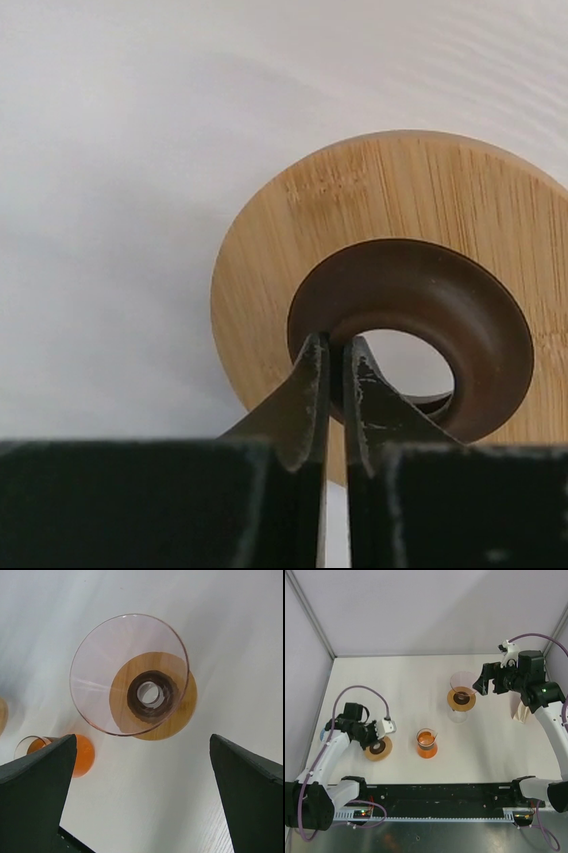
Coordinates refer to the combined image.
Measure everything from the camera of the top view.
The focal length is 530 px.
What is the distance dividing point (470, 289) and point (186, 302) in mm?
143

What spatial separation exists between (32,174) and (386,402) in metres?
0.196

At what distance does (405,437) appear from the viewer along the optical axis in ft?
0.258

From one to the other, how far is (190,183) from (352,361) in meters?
0.126

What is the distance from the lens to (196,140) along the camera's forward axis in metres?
0.212

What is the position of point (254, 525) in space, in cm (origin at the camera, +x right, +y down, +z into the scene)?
(-0.2, 1.6, 3.5)

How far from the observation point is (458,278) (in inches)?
4.93

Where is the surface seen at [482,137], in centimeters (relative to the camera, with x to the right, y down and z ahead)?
(7.3, -5.5, 18.8)

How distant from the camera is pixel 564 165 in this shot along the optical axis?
0.184 metres

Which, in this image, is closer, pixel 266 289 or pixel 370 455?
pixel 370 455

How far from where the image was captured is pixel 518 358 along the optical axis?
0.419 feet

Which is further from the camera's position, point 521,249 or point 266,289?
point 266,289

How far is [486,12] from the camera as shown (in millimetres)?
174

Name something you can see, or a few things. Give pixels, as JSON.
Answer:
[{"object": "wooden ring", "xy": [450, 293]}]

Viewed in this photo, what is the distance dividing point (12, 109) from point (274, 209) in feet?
0.472

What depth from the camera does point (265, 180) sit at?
21.1 centimetres

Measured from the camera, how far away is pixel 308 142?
7.97 inches

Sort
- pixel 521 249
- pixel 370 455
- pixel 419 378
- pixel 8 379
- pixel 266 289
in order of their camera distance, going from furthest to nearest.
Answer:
pixel 8 379, pixel 419 378, pixel 266 289, pixel 521 249, pixel 370 455
